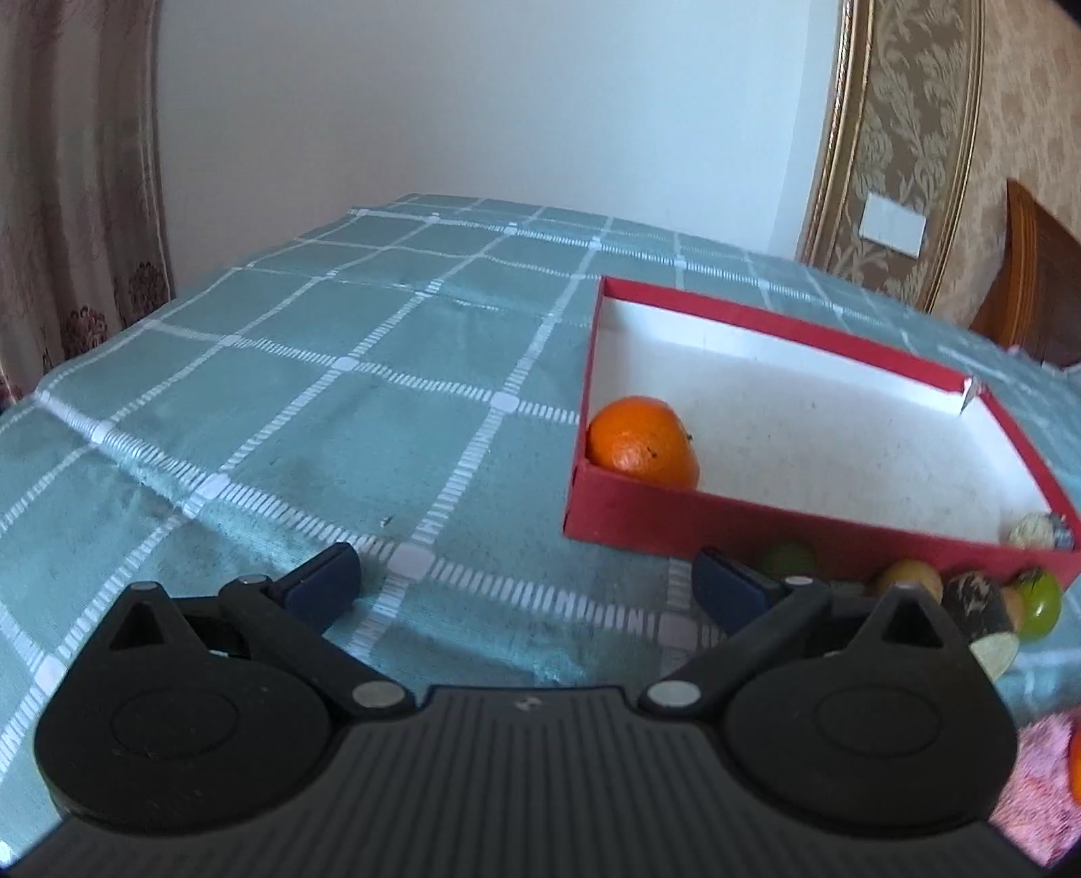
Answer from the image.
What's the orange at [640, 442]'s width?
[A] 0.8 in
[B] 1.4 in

B

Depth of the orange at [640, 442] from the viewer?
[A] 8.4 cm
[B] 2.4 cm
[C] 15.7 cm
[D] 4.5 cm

C

